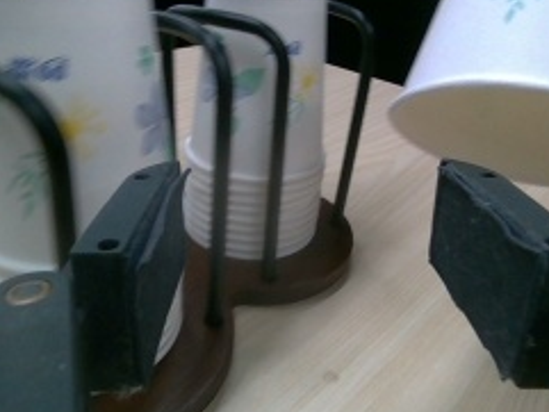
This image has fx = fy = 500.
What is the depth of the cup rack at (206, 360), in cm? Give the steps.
Real size ~ 14.2 cm
Opposite edges: (208, 405), (270, 27)
Size in pixels = sqrt((270 - 208)**2 + (405 - 27)**2) = 383 px
Depth = focal length * real size / size in pixels = 500 * 14.2 / 383 = 18.5 cm
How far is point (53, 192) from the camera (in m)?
0.114
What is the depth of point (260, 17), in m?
0.200
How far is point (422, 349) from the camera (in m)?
0.218
